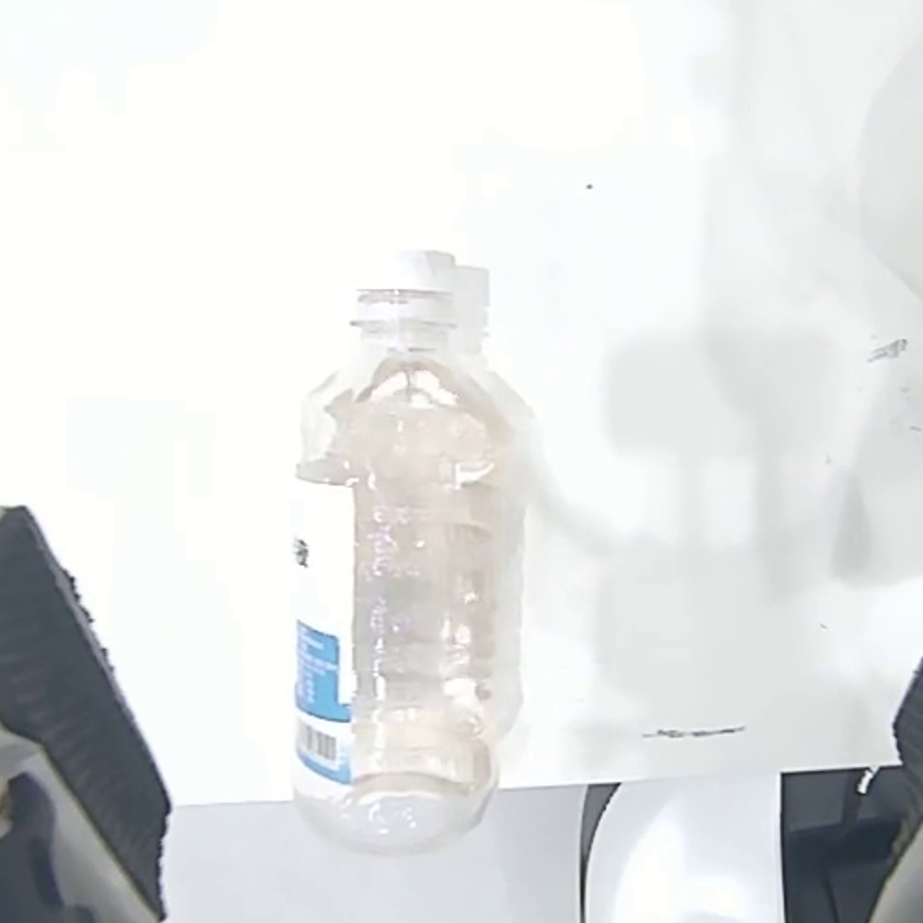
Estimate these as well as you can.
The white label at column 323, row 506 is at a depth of 26 centimetres.
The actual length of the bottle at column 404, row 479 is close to 19 centimetres.
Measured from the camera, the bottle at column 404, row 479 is 27 centimetres away.
